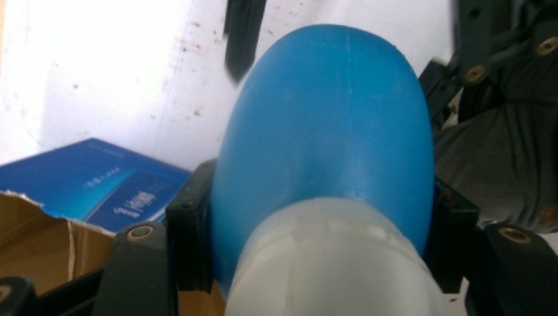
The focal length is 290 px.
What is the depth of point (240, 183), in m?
0.075
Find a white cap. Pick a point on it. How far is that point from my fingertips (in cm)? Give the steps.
Where the fingertips would meet: at (303, 177), depth ~ 11.4 cm
White cap: at (330, 262), depth ~ 5.1 cm
Forward = object depth - fingertip depth = 5.1 - 11.4 = -6.3 cm
Right of the fingertips ~ 0.0 cm
Down from the fingertips ~ 1.1 cm
Distance = sqrt(forward**2 + right**2 + down**2) = sqrt((-6.3)**2 + 0.0**2 + 1.1**2) = 6.4 cm
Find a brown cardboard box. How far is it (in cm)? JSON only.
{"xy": [53, 248], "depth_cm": 31.3}
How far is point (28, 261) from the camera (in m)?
0.287
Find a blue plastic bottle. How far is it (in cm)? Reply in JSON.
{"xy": [328, 137], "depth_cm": 7.0}
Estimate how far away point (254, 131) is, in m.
0.076
